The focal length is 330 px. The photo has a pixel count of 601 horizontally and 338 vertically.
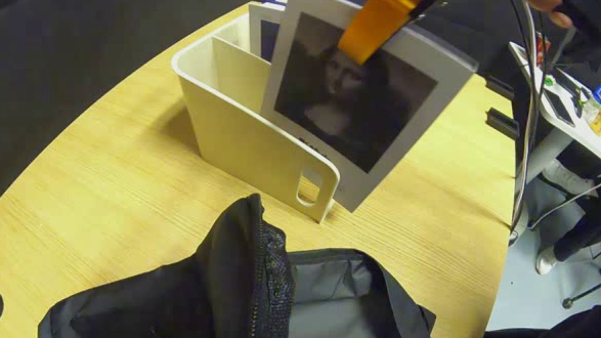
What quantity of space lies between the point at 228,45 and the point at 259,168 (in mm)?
179

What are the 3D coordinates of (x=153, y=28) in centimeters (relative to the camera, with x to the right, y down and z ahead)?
(-26.4, -32.9, 54.7)

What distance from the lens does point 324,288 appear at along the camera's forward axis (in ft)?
1.069

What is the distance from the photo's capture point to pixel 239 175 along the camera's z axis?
443mm

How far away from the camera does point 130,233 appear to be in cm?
38.3

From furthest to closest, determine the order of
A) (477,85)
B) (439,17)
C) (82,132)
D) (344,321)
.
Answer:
(439,17), (477,85), (82,132), (344,321)

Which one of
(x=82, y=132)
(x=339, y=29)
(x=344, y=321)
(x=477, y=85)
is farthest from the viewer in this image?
(x=477, y=85)

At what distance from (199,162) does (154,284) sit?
0.739ft

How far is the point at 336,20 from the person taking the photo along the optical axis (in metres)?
0.219

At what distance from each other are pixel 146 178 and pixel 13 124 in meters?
0.246

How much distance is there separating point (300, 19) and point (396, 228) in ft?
1.069

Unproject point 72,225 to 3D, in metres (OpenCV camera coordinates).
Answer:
(-0.322, 0.080, 0.378)

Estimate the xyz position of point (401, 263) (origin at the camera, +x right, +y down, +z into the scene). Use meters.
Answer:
(0.139, 0.134, 0.405)

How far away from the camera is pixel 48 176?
42.3cm

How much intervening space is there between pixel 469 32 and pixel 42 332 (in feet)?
4.967

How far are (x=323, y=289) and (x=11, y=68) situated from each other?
520 millimetres

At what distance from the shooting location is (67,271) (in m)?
0.336

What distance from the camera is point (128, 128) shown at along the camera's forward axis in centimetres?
49.6

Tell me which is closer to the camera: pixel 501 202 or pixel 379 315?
pixel 379 315

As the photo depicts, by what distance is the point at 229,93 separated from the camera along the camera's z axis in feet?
1.471

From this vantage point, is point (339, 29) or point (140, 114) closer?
point (339, 29)

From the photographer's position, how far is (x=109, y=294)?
0.273 m

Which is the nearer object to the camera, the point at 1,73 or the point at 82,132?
the point at 1,73
